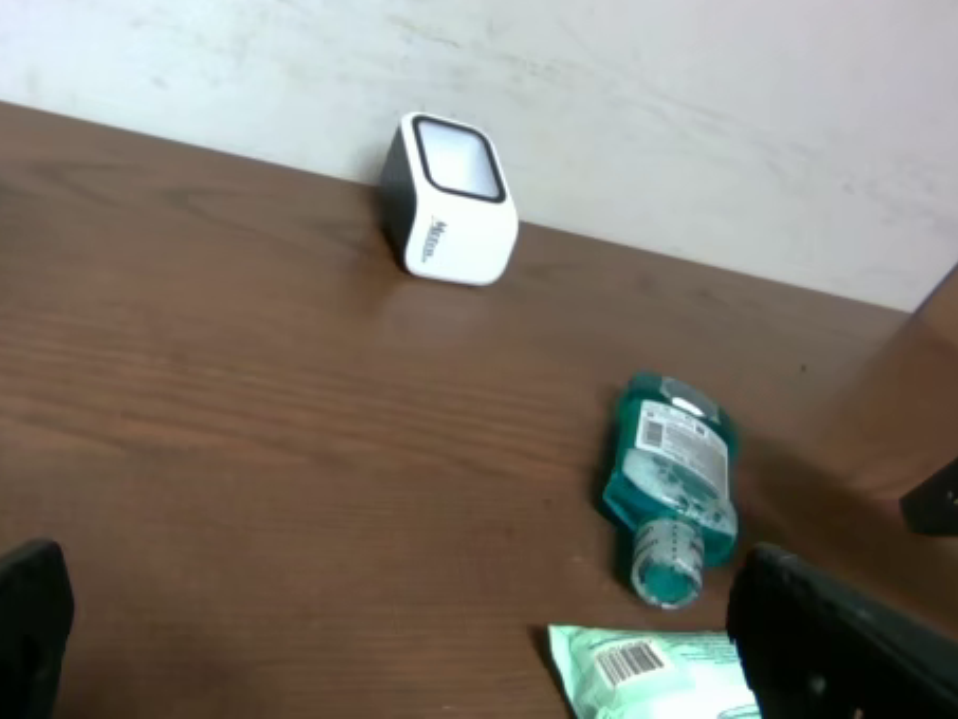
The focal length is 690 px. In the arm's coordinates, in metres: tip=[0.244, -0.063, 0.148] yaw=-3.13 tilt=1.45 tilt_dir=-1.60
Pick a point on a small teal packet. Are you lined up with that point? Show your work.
Small teal packet: pixel (637, 675)
Going straight down, the gripper lands: below the image
Gap right in the image ≈ 0.151 m
Gap up in the image ≈ 0.091 m
Image right, in the arm's axes = (cos(yaw), sin(yaw)) = (cos(-3.13), sin(-3.13)) = (-1.000, -0.012)
Image up, in the arm's axes = (-sin(yaw), cos(yaw)) = (0.012, -1.000)
Move = gap right × image right + gap up × image up = 0.151 × (-1.000, -0.012) + 0.091 × (0.012, -1.000) = (-0.150, -0.093) m
New position = tip + move = (0.244, -0.063) + (-0.150, -0.093) = (0.094, -0.156) m
Length of the move = √((-0.150)² + (-0.093)²) = 0.176 m
Lined up (within 0.02 m)? 0.176 ≥ 0.02, so no
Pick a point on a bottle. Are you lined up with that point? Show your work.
Bottle: pixel (667, 495)
Going straight down, the gripper lands: below the image
Gap right in the image ≈ 0.192 m
Gap up in the image ≈ 0.190 m
Image right, in the arm's axes = (cos(yaw), sin(yaw)) = (cos(-3.13), sin(-3.13)) = (-1.000, -0.012)
Image up, in the arm's axes = (-sin(yaw), cos(yaw)) = (0.012, -1.000)
Move = gap right × image right + gap up × image up = 0.192 × (-1.000, -0.012) + 0.190 × (0.012, -1.000) = (-0.190, -0.192) m
New position = tip + move = (0.244, -0.063) + (-0.190, -0.192) = (0.054, -0.255) m
Length of the move = √((-0.190)² + (-0.192)²) = 0.270 m
Lined up (within 0.02 m)? 0.270 ≥ 0.02, so no
